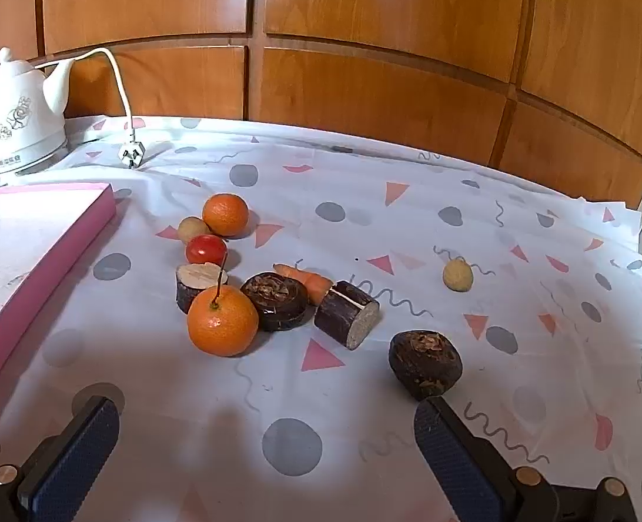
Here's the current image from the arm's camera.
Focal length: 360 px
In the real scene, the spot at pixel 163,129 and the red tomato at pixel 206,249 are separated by 317 millimetres, point to point.
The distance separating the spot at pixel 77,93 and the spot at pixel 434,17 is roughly 566 millimetres.
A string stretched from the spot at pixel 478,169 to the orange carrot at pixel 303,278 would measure 395 millimetres.
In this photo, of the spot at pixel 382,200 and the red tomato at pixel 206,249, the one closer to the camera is the red tomato at pixel 206,249.
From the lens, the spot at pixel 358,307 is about 209 millimetres away.
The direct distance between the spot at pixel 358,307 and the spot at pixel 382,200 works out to 203 millimetres.
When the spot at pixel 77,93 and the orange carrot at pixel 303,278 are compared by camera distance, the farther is the spot at pixel 77,93.
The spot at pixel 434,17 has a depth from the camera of 404 millimetres.
